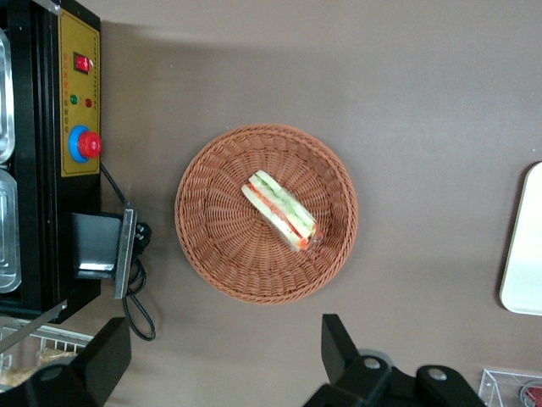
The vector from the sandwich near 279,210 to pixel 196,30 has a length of 34 cm.
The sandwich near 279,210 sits 49 cm from the camera.
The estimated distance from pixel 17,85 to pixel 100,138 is 16 cm.
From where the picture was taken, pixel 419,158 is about 55 cm away.
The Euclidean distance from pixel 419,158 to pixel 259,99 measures 29 cm.
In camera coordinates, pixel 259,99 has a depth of 55 cm.
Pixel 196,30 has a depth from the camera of 54 cm.
